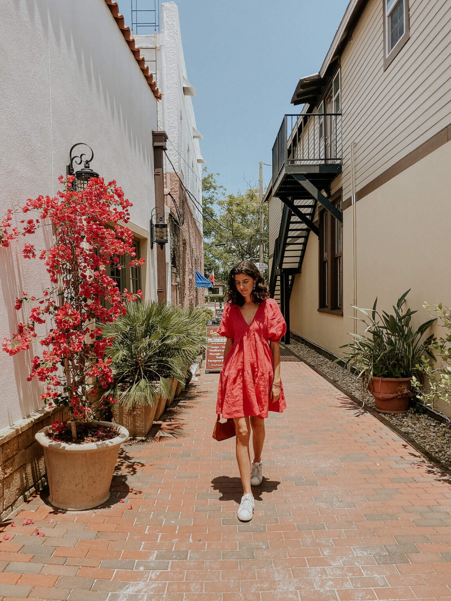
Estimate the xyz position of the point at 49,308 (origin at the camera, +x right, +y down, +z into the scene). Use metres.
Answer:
(-1.31, 0.06, 3.34)

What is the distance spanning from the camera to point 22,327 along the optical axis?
122 inches

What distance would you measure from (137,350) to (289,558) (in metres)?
2.90

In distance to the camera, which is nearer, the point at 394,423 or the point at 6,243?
the point at 6,243

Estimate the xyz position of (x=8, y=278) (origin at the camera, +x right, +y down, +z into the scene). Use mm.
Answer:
(-1541, -154, 3182)

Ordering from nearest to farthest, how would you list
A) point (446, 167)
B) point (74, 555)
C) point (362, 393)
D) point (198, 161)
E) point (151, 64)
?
point (74, 555)
point (446, 167)
point (362, 393)
point (151, 64)
point (198, 161)

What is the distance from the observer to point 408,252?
19.6 feet

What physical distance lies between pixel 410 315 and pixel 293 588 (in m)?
4.19

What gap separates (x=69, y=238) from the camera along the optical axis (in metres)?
3.33

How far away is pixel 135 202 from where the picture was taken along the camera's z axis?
6.83 m

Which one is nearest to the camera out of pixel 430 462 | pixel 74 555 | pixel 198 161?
pixel 74 555

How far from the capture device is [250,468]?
11.3 ft

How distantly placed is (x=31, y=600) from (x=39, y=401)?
64.7 inches

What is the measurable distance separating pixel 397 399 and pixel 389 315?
3.51 ft

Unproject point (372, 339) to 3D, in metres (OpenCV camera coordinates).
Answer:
(2.38, 0.62, 7.28)

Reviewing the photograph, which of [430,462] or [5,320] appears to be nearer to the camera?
[5,320]

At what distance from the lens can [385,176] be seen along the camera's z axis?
6.80 m

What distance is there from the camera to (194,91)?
46.5 ft

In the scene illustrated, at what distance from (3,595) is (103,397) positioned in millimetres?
2083

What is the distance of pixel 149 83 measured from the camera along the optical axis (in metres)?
7.70

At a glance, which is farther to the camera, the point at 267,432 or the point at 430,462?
the point at 267,432

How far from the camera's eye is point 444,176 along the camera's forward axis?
16.4 ft

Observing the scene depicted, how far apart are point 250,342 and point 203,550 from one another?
1.41 meters
